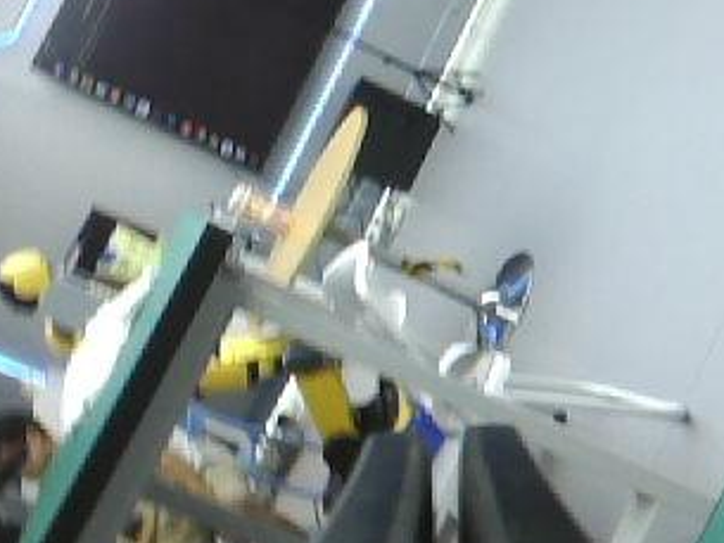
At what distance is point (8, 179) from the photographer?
499.9 centimetres

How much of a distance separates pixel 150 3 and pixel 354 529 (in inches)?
197.95

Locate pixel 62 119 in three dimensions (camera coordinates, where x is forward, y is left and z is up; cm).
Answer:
(498.0, 124.8, 64.1)

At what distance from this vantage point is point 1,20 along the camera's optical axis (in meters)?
4.86

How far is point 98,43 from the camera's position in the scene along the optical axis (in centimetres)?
492.2

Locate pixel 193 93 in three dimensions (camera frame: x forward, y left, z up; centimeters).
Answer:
(500.7, 71.5, 76.0)

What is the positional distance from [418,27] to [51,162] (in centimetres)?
166.6

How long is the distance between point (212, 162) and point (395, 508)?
5042 millimetres

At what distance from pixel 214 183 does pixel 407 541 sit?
505.6 centimetres

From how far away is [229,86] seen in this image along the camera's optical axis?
502.3 cm

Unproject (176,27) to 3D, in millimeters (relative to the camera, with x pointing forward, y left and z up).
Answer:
(4945, 777, 1032)

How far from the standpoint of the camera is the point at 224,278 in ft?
5.76

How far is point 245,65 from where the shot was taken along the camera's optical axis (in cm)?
501.3

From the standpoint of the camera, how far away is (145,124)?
501.9 cm

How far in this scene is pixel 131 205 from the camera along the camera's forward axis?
16.654 feet

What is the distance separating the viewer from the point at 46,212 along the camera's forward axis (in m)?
5.04
